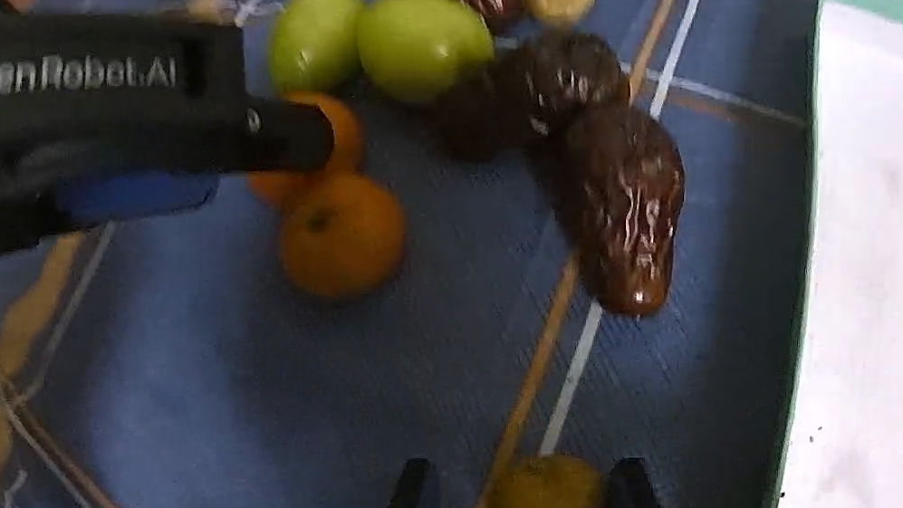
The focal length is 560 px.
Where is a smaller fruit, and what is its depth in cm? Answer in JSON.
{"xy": [341, 243], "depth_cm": 13.5}
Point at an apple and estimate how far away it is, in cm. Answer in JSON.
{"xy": [417, 38], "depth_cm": 14.9}
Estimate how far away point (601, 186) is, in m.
0.13
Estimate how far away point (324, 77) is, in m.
0.17
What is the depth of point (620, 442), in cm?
13.3
